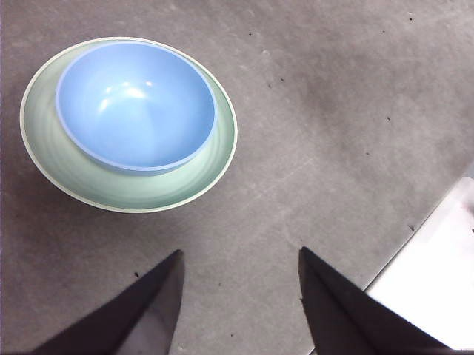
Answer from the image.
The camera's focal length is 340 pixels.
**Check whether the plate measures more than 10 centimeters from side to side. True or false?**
True

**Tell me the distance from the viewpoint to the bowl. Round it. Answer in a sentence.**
The depth at the bowl is 35 centimeters.

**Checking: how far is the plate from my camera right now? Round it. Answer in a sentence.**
The plate lies at roughly 31 centimeters from the camera.

